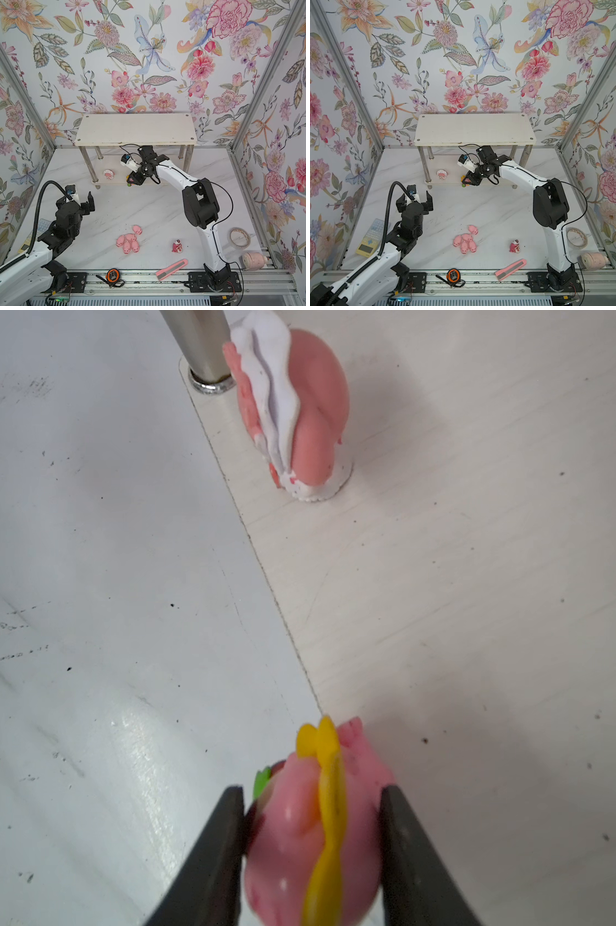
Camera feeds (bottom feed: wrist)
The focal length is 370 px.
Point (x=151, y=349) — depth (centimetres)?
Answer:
Around 28.5 centimetres.
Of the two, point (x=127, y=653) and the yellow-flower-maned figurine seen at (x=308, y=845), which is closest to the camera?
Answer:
The yellow-flower-maned figurine seen at (x=308, y=845).
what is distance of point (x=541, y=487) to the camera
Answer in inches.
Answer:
Around 5.7 inches.
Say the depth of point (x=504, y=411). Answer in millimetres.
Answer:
Around 154 millimetres.
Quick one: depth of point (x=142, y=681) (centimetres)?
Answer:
Around 22.6 centimetres.
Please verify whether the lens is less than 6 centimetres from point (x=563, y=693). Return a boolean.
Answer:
False
